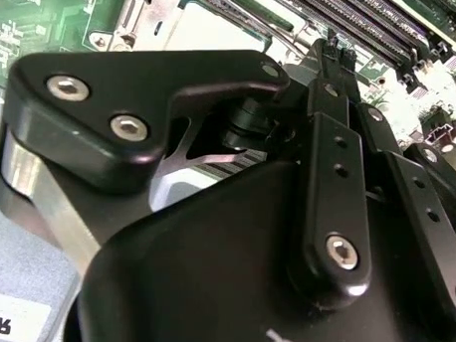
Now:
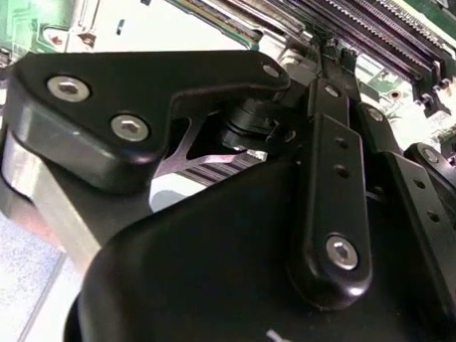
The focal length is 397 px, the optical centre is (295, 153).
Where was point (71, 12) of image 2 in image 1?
[117, 17]
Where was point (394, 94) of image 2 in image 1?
[381, 81]
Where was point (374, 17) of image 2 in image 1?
[364, 13]
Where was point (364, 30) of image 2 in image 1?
[356, 25]
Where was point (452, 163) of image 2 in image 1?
[432, 140]
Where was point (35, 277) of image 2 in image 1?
hidden
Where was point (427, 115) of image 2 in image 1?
[409, 92]
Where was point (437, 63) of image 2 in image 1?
[414, 50]
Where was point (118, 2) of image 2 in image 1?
[159, 7]
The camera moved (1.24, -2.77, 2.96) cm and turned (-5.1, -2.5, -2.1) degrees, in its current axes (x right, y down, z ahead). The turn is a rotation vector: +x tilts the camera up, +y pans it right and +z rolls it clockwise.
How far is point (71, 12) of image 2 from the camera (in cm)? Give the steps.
In image 1: (117, 17)
Lens distortion: small
Corrected for the turn = (117, 17) rotated by (5.1, 2.5, 2.1) degrees = (137, -27)
Disparity in x = 137 - 71 = 66 px
Pixels from centre = 137 - 295 = -158 px
Depth = (focal length × move right - pixels from centre × move ahead) / disparity = (397 × 1.24 - (-158) × 2.96) / 66 = (492.28 - (-467.68)) / 66 = 959.96 / 66 = 14.5 cm
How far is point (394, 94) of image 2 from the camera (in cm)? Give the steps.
In image 1: (381, 81)
Lens distortion: small
Corrected for the turn = (381, 81) rotated by (5.1, 2.5, 2.1) degrees = (405, 46)
Disparity in y = 46 - 94 = -48 px
Pixels from centre = 46 - 153 = -107 px
Depth = (focal length × move down - pixels from centre × move ahead) / disparity = (397 × (-2.77) - (-107) × 2.96) / (-48) = (-1099.69 - (-316.72)) / (-48) = -782.97 / (-48) = 16.3 cm
